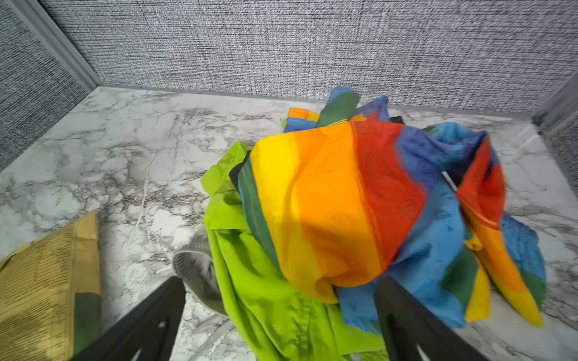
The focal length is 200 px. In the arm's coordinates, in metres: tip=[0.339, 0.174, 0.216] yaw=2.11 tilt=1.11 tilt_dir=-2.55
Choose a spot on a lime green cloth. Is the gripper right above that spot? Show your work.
Lime green cloth: pixel (287, 326)
Where the gripper would land: (290, 312)
Offset right in the picture ≈ -0.003 m
Offset up in the picture ≈ -0.011 m
Picture right, in the arm's axes = (cos(yaw), sin(yaw)) = (cos(2.11), sin(2.11)) = (-0.513, 0.858)
Picture up, in the arm's axes = (-sin(yaw), cos(yaw)) = (-0.858, -0.513)
Move = offset right · picture right + offset up · picture up = -0.003 · (-0.513, 0.858) + (-0.011) · (-0.858, -0.513) = (0.011, 0.003) m
Target = tip + move = (0.339, 0.174) + (0.011, 0.003) = (0.350, 0.177) m
Distance to move = √(0.011² + 0.003²) = 0.011 m
Lined up (within 0.02 m)? 0.011 < 0.02, so yes
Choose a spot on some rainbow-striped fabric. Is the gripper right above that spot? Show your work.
Rainbow-striped fabric: pixel (354, 208)
Where the gripper would land: (290, 312)
Offset right in the picture ≈ 0.057 m
Offset up in the picture ≈ 0.059 m
Picture right, in the arm's axes = (cos(yaw), sin(yaw)) = (cos(2.11), sin(2.11)) = (-0.513, 0.858)
Picture up, in the arm's axes = (-sin(yaw), cos(yaw)) = (-0.858, -0.513)
Move = offset right · picture right + offset up · picture up = 0.057 · (-0.513, 0.858) + 0.059 · (-0.858, -0.513) = (-0.080, 0.019) m
Target = tip + move = (0.339, 0.174) + (-0.080, 0.019) = (0.259, 0.193) m
Distance to move = √((-0.080)² + 0.019²) = 0.082 m
Lined up (within 0.02 m)? 0.082 ≥ 0.02, so no
